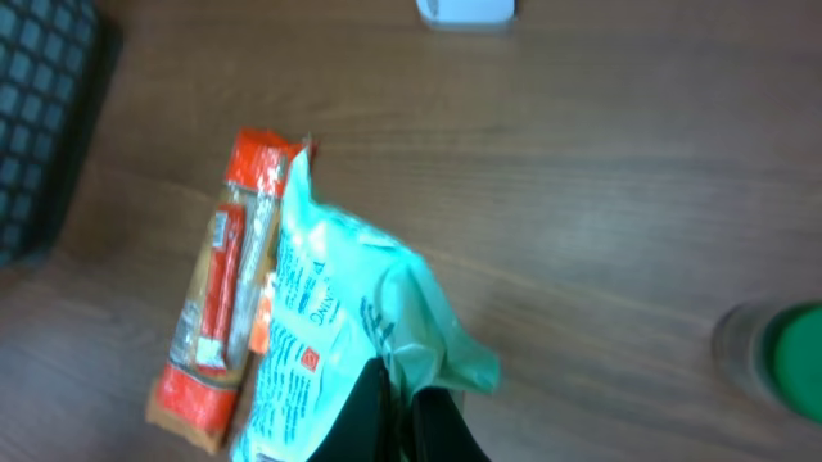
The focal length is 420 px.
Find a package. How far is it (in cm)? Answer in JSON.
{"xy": [193, 398], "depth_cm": 38.1}
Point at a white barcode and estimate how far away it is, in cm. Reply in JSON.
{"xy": [221, 220], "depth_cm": 39.1}
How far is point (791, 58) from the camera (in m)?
0.304
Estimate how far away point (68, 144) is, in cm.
50.3
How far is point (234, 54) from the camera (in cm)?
47.5
